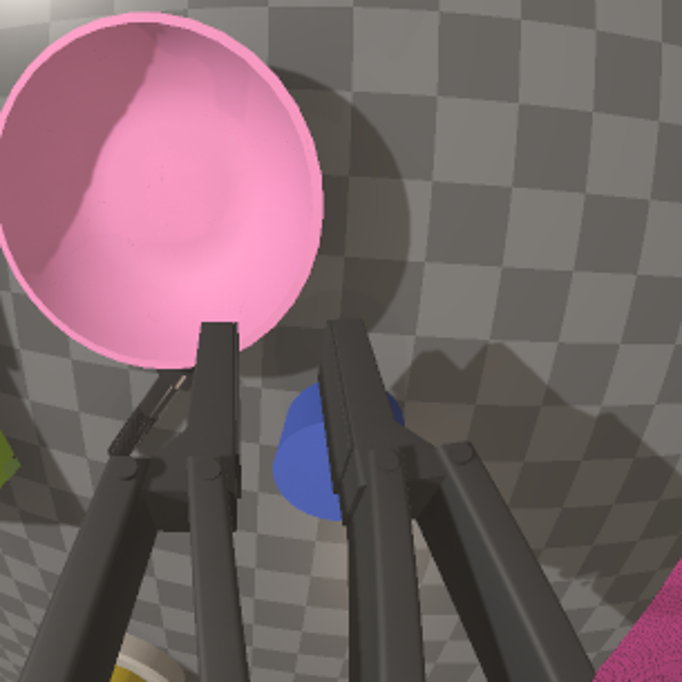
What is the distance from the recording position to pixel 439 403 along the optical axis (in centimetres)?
20.4

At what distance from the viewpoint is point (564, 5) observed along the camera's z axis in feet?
0.455

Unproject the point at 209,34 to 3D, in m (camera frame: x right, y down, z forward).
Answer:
(-0.034, -0.082, 0.121)

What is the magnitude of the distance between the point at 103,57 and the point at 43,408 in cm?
16.3

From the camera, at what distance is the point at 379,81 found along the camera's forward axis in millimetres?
153

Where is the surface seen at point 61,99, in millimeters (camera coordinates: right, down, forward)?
(-91, -77, 142)

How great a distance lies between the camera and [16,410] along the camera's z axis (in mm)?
222

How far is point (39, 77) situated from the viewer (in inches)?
5.06

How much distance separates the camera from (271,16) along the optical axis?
0.474ft

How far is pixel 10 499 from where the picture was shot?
25.3 centimetres

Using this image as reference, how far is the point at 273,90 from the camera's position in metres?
0.128
